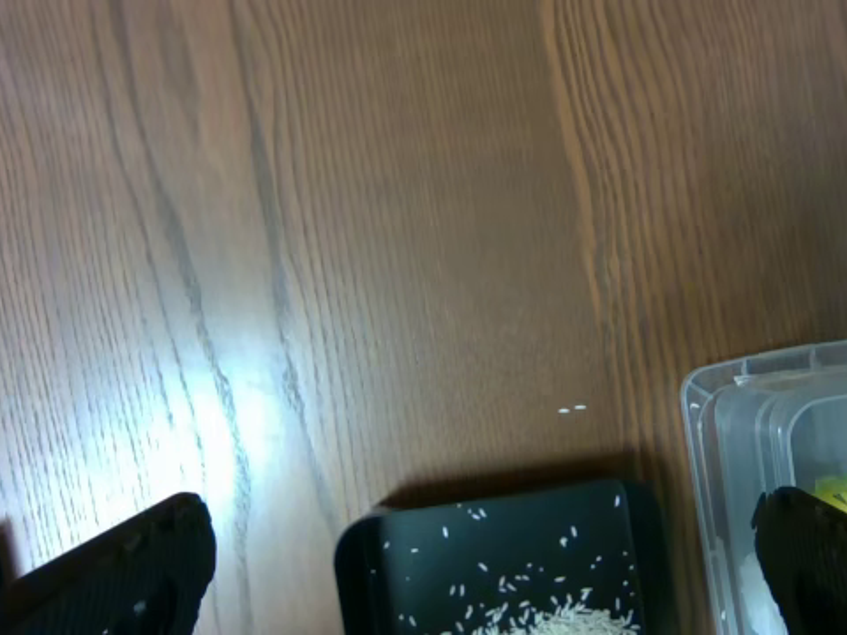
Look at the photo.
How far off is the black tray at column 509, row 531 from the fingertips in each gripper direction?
Relative to the gripper's fingertips, the black tray at column 509, row 531 is positioned 1.9 centimetres to the right, 20.8 centimetres down and 19.5 centimetres forward.

